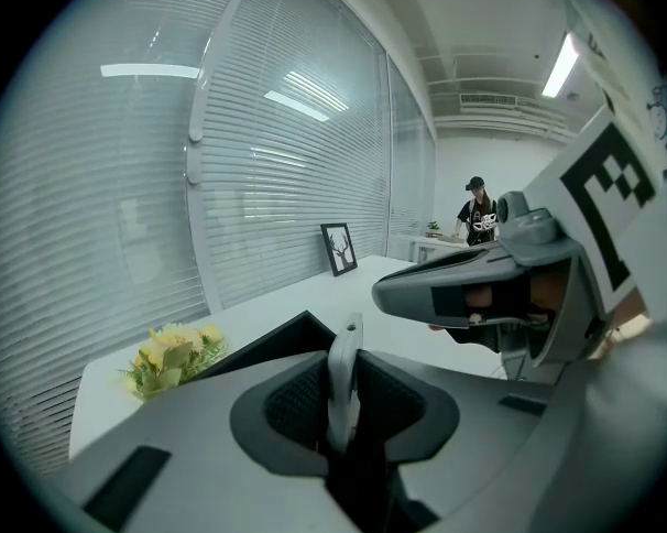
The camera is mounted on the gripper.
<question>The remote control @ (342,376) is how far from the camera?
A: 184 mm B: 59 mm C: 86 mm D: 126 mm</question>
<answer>C</answer>
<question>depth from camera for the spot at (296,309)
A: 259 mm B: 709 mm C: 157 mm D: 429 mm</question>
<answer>D</answer>
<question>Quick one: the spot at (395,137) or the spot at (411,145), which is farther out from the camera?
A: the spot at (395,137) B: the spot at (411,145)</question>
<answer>B</answer>
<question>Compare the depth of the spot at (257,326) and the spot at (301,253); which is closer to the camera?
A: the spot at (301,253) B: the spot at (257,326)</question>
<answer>B</answer>
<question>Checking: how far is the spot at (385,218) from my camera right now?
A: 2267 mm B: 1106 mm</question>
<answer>B</answer>
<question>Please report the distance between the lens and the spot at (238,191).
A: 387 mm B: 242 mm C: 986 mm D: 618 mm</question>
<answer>A</answer>
